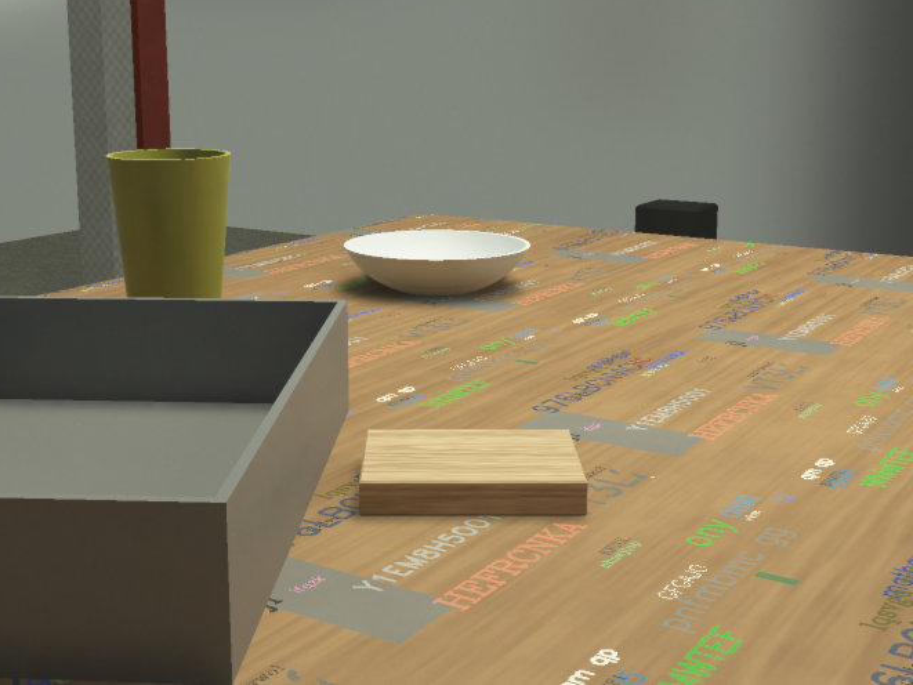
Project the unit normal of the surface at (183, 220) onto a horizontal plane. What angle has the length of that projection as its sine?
Approximately 85°

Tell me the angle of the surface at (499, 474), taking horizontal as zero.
Approximately 1°

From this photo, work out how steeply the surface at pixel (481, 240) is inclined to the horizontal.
Approximately 58°

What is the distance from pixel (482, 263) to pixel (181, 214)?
Approximately 23.7 centimeters

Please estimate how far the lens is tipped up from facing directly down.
Approximately 77°

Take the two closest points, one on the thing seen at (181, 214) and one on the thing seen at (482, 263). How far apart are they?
Approximately 13.8 centimeters

